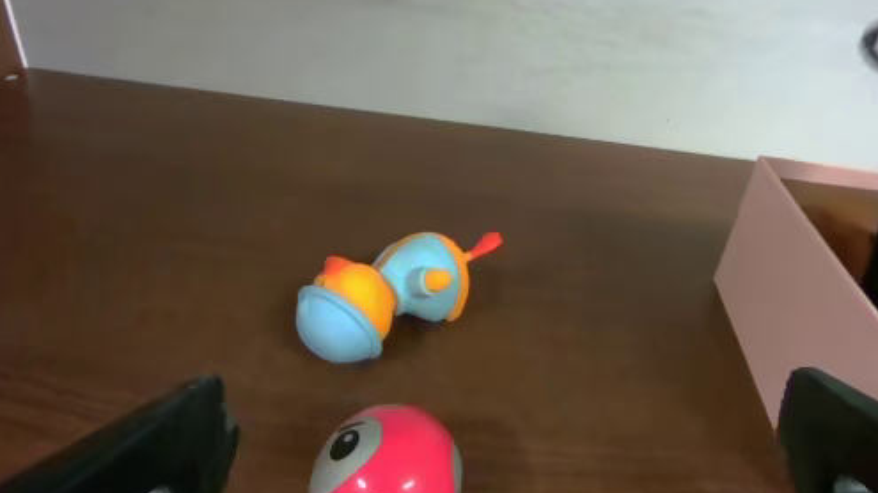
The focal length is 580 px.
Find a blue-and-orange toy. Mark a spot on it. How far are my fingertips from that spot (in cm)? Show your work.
Where the fingertips would meet: pixel (505, 402), depth ≈ 9.5 cm
Blue-and-orange toy: pixel (414, 284), depth ≈ 32.9 cm
Ahead = object depth - fingertip depth = 32.9 - 9.5 = 23.4 cm
Right of the fingertips ≈ -5.5 cm
Down from the fingertips ≈ 1.5 cm
Straight-line distance = sqrt(ahead^2 + right^2 + down^2) = sqrt(23.4^2 + (-5.5)^2 + 1.5^2) = 24.1 cm
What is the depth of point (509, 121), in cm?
62.9
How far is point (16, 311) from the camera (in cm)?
32.6
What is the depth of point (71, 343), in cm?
31.0
